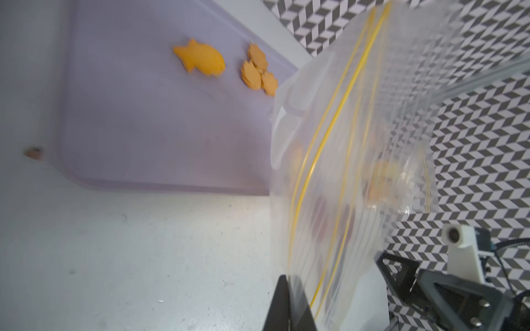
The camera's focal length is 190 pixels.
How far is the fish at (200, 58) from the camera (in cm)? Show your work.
Real span: about 5.3 cm
Opposite edges: (185, 69), (215, 48)
Span in the image = sqrt((215 - 185)^2 + (69 - 48)^2) = 37 px
Distance = focal length * real span / span in the image = 190 * 5.3 / 37 = 27.2 cm
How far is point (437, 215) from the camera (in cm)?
66.9
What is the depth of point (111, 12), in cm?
19.6
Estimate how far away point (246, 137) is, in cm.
30.4
